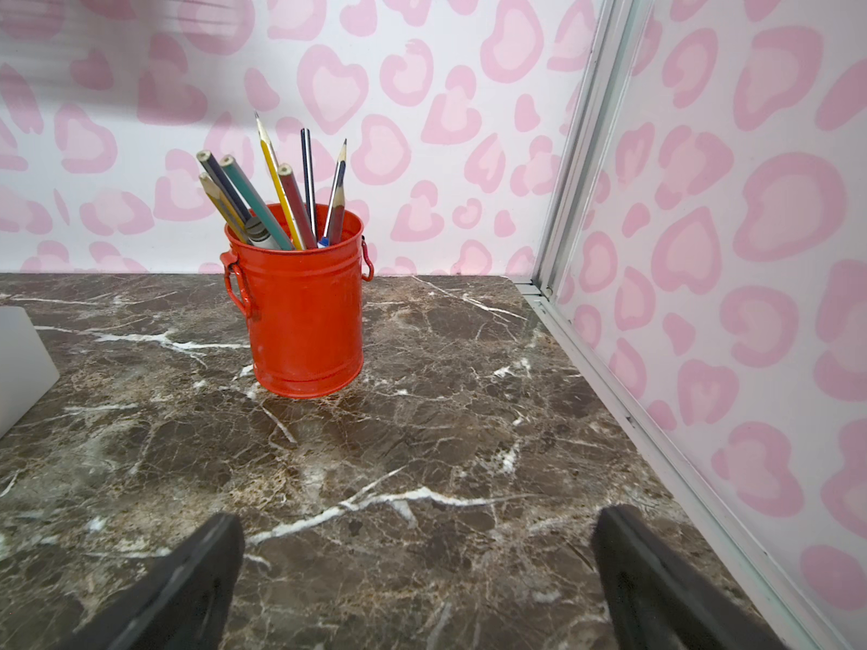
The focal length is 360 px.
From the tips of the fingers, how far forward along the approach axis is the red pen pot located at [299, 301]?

16.2 cm

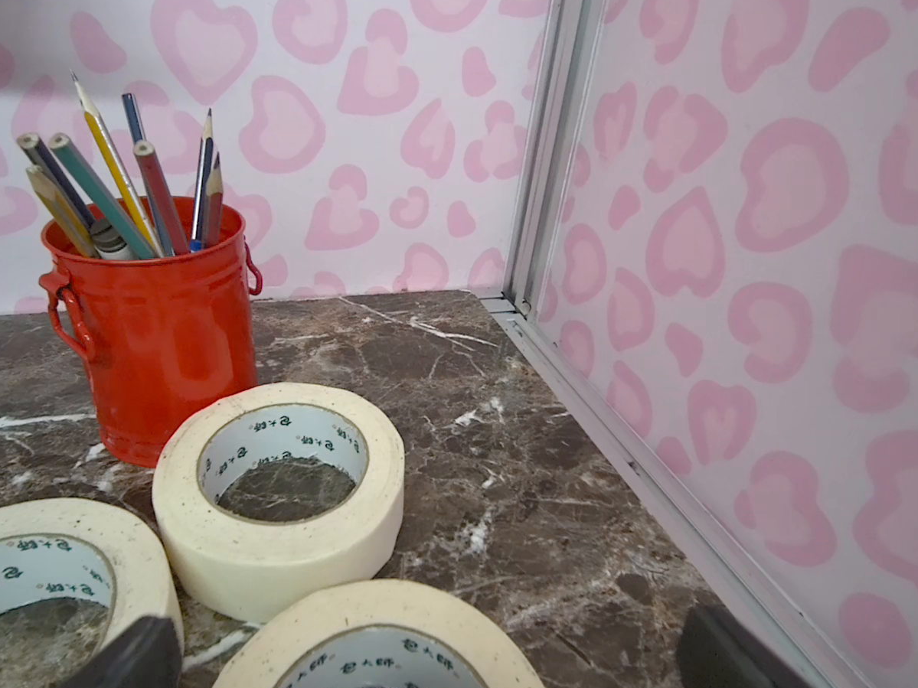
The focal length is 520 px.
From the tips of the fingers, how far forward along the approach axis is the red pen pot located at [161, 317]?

16.1 cm

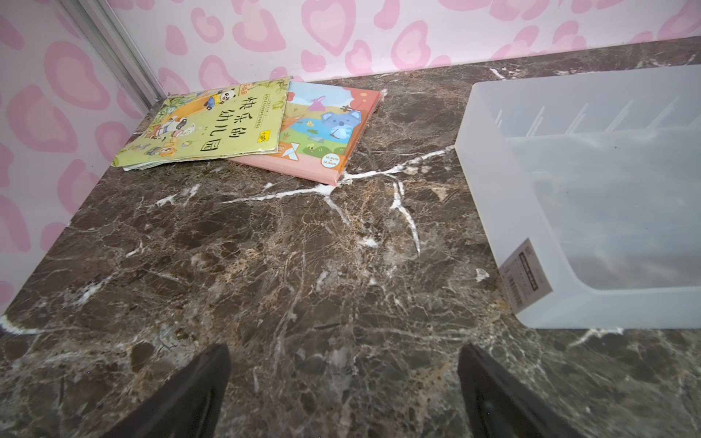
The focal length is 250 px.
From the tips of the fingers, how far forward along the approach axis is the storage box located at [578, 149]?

16.4 cm

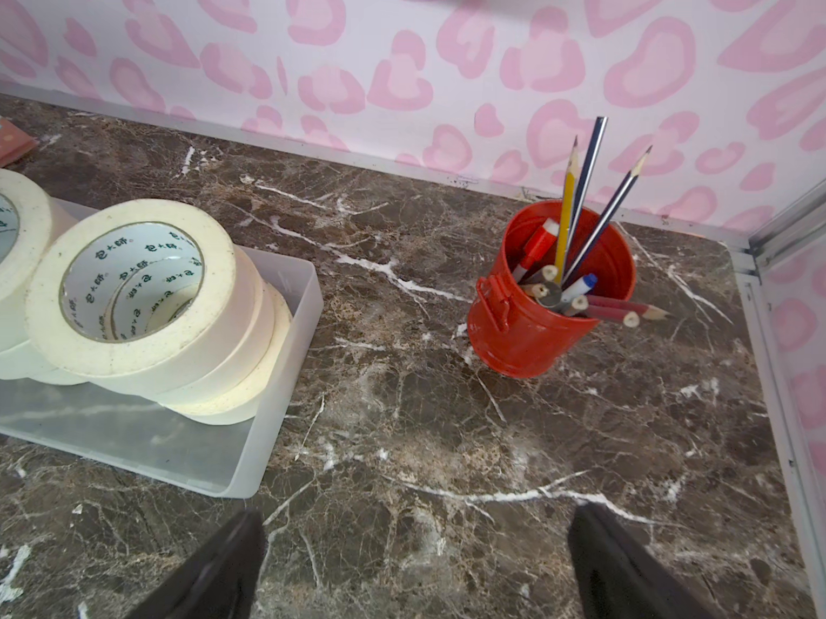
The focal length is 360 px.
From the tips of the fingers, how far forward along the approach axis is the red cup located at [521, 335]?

17.5 cm

